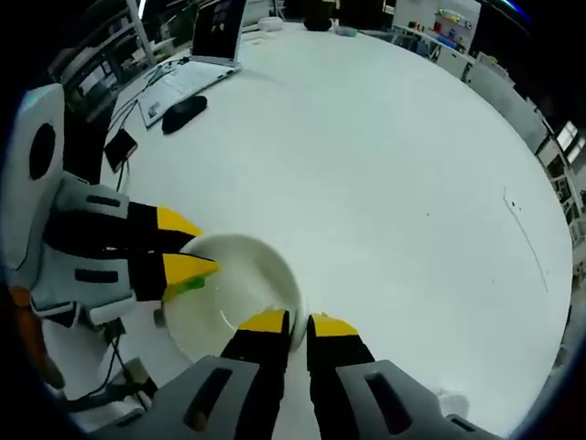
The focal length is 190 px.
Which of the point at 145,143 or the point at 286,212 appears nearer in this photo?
the point at 286,212

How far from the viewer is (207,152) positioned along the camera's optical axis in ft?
0.795

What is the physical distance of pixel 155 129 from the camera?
0.949 feet

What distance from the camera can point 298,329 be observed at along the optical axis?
0.325 ft

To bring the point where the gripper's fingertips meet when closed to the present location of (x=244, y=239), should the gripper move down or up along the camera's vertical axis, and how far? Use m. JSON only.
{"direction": "up", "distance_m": 0.044}

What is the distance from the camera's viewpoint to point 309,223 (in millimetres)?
194

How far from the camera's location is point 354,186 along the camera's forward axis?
0.686ft

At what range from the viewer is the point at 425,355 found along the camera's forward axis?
131mm

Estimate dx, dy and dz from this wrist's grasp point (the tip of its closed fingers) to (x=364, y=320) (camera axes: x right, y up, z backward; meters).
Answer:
(0.051, -0.036, -0.026)

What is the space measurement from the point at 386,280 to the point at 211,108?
384mm

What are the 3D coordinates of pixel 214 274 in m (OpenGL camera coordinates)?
(-0.060, -0.038, -0.128)

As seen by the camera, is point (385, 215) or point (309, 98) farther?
point (309, 98)

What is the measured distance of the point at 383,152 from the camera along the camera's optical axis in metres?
0.229

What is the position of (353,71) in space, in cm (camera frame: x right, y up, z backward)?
(13.2, 35.3, -33.9)

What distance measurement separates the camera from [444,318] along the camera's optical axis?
5.66 inches

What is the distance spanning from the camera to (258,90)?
30.6 cm

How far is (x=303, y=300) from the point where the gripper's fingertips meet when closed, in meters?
0.027

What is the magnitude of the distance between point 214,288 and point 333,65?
1.662ft

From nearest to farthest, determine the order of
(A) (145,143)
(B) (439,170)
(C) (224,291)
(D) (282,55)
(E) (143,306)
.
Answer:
(C) (224,291) → (E) (143,306) → (B) (439,170) → (A) (145,143) → (D) (282,55)

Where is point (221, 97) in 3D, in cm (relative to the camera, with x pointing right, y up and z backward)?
(-15.2, 24.7, -30.7)

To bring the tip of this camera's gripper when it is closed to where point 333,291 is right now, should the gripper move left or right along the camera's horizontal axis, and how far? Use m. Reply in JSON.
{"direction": "right", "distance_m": 0.022}

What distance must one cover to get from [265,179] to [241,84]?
0.276m

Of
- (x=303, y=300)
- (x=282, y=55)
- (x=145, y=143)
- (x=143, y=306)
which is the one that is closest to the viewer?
(x=303, y=300)

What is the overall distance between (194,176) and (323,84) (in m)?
0.288

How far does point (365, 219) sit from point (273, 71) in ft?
1.297

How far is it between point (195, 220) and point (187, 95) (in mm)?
325

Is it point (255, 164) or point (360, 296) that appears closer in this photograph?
point (360, 296)
